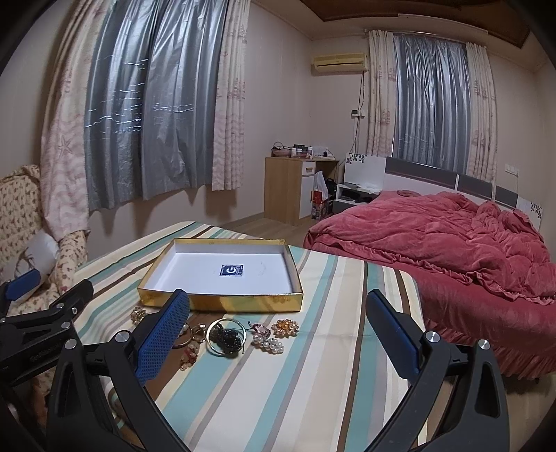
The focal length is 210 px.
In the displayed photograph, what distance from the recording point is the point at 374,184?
2481 millimetres

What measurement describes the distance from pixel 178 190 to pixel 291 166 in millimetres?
1189

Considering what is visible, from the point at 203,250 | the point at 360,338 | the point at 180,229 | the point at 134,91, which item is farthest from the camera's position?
the point at 134,91

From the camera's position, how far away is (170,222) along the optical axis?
1674 millimetres

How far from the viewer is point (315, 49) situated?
2.308 m

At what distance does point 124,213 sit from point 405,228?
5.918ft

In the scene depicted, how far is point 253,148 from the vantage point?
2188 millimetres

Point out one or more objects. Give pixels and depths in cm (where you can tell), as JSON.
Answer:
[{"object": "red duvet", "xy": [452, 243], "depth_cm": 68.6}, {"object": "black bead bangle", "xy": [226, 336]}, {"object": "pearl brooch", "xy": [269, 343], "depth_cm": 29.1}, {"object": "amber flower brooch", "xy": [285, 328], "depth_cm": 32.0}]

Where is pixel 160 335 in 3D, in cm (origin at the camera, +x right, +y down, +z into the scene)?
(-5.2, 4.5, 7.6)

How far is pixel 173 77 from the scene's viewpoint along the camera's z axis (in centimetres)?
118.7

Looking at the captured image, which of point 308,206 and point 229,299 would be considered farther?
point 308,206

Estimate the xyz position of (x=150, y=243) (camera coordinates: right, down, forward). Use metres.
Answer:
(-0.401, 0.034, 0.591)

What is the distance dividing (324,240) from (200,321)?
69.7 cm

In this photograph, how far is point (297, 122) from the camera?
8.684ft

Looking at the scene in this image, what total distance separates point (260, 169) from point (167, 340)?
2.417 metres

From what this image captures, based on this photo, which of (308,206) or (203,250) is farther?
(308,206)

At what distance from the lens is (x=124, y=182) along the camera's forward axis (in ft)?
4.076

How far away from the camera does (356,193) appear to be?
8.272 ft
